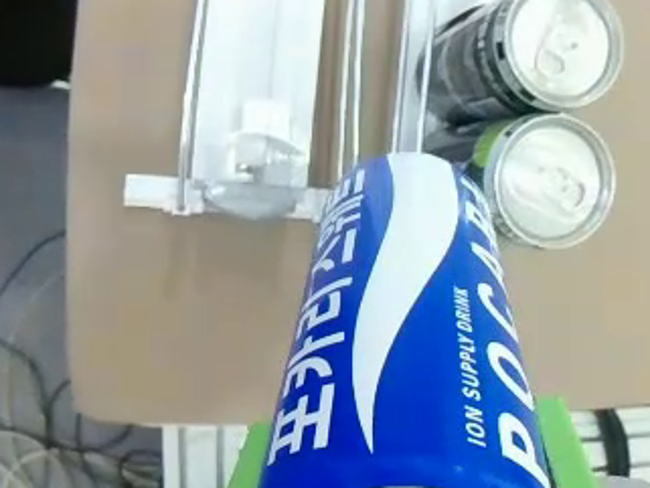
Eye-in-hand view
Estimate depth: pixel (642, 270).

45.6 cm

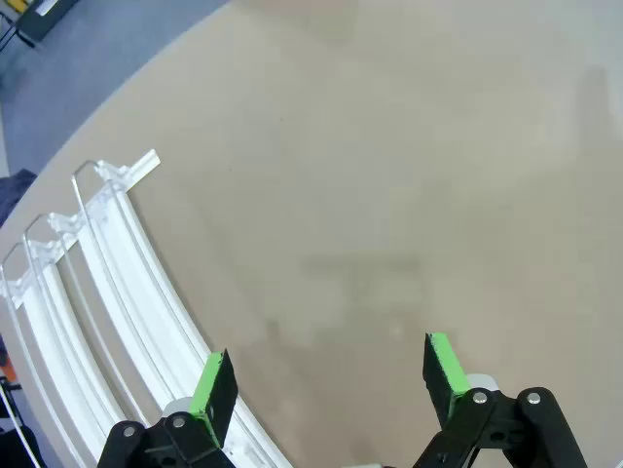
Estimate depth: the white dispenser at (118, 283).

26.8 cm

